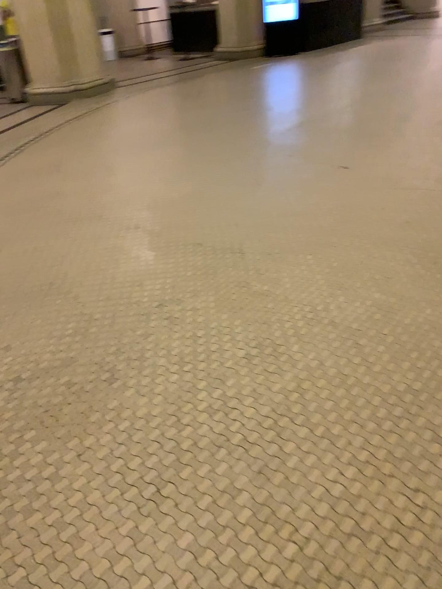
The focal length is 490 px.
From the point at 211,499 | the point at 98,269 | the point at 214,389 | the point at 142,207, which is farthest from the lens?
the point at 142,207

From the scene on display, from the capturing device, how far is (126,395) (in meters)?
1.84

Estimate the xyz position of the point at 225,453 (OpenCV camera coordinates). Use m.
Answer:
(0.02, 0.53, 1.57)

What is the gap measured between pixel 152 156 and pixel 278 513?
3.81 m

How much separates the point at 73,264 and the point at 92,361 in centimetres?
95

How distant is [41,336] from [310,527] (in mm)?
1460

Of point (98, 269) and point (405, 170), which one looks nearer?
point (98, 269)

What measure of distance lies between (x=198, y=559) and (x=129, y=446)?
46 cm

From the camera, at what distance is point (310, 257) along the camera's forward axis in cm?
266

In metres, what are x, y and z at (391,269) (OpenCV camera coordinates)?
(0.87, -0.10, 2.47)

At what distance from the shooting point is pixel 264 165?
4086 mm

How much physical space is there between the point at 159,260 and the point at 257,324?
87cm

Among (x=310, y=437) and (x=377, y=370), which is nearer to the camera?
(x=310, y=437)

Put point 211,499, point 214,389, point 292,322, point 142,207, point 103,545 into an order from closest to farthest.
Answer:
point 103,545, point 211,499, point 214,389, point 292,322, point 142,207

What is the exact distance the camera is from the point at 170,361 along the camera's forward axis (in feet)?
6.54

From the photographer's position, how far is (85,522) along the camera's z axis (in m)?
1.40

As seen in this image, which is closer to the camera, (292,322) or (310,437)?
(310,437)

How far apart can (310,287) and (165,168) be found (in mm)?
2321

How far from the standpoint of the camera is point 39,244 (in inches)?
124

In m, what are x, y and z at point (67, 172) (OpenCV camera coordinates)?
(-1.39, -1.05, 4.43)

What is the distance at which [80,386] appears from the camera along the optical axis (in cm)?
190

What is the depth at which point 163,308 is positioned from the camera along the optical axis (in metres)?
2.34

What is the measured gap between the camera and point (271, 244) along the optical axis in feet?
9.34
